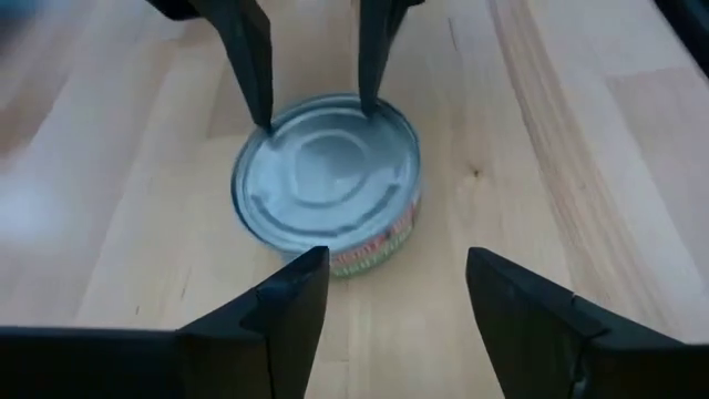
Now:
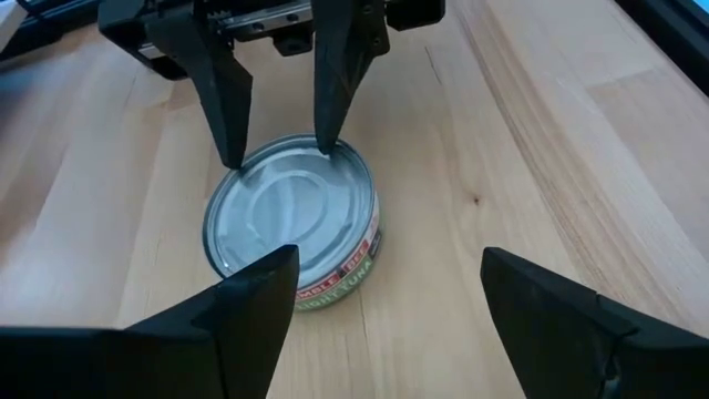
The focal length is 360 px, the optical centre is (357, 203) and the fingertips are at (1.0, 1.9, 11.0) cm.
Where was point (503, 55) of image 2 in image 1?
[526, 36]
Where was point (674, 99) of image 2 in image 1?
[690, 99]
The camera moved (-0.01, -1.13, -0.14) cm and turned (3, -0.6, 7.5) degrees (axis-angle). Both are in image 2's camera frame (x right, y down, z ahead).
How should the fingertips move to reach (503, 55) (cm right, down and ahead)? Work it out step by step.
Same point in image 1: (526, 36)
Lens distortion: small, but the shift is too small to rely on once the turn is undone
Depth ≈ 22.1 cm
Right of the camera ≈ 9.1 cm
Down from the camera ≈ -9.2 cm
From the fingertips = (right, down, depth) - fingertips = (9.1, -9.2, 22.1) - (1.0, 1.9, 11.0) = (8.1, -11.1, 11.1) cm
Between the fingers? no
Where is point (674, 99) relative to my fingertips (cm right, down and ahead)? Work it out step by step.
Same point in image 1: (690, 99)
Lens distortion: small
With the camera's turn undone = (690, 99) rotated by (-3, 0.6, -7.5) degrees = (676, 76)
Shift in y = 76 - 99 = -23 px
Pixels from centre = 76 - 203 = -127 px
Depth = (focal length × move down - pixels from centre × move ahead) / shift = (360 × (-1.13) - (-127) × (-0.14)) / (-23) = (-406.8 - 17.78) / (-23) = -424.58 / (-23) = 18.5 cm
Right of the camera ≈ 16.5 cm
Down from the camera ≈ -5.4 cm
From the fingertips = (right, down, depth) - fingertips = (16.5, -5.4, 18.5) - (1.0, 1.9, 11.0) = (15.5, -7.3, 7.5) cm
Between the fingers? no
